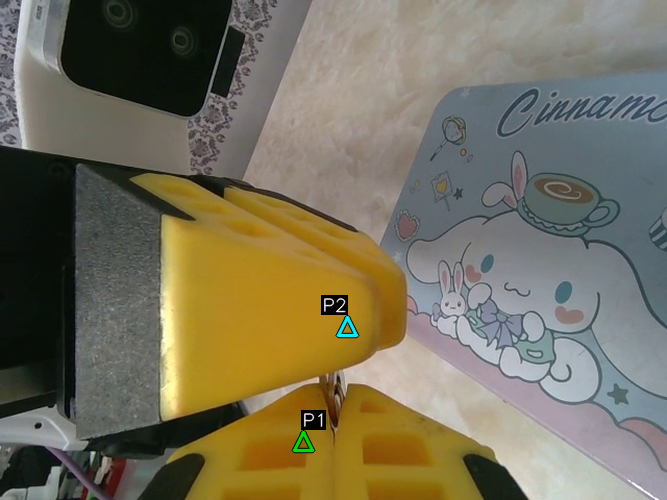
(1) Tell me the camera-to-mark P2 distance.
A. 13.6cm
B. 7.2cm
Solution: B
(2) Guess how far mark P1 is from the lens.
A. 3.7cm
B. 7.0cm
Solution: B
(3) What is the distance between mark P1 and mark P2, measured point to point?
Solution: 2.1cm
